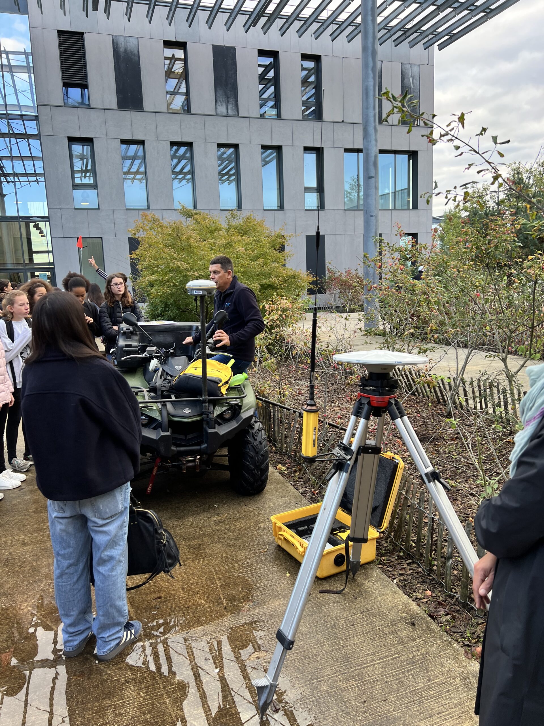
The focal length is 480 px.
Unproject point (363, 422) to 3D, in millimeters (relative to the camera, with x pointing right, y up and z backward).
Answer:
(403, -264, -2109)

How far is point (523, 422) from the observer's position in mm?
1343

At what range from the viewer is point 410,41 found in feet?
61.3

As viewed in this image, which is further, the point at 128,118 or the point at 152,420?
the point at 128,118

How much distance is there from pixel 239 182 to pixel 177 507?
59.4ft

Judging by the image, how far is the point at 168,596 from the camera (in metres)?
2.91

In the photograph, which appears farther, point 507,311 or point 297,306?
point 297,306

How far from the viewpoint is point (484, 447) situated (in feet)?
15.1

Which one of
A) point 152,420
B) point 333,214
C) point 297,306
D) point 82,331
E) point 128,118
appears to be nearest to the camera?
point 82,331

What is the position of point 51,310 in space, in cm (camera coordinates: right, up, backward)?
(-100, 24, -217)

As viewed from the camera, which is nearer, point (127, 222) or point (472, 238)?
point (472, 238)

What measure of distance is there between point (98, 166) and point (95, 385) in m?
18.2

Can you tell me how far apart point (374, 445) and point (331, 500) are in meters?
0.38

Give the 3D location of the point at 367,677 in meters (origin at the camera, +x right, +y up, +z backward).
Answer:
(0.45, -1.48, -2.26)

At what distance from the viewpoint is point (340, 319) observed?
847cm

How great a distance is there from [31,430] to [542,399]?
206 centimetres

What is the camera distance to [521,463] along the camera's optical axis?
1267 mm

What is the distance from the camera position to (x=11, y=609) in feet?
9.26

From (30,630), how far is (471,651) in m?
2.35

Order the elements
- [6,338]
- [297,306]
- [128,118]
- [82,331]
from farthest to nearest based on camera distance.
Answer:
[128,118] → [297,306] → [6,338] → [82,331]

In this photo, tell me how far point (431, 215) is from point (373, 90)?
42.4ft

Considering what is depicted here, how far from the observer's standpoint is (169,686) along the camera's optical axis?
2.25 metres

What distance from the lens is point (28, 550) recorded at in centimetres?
344
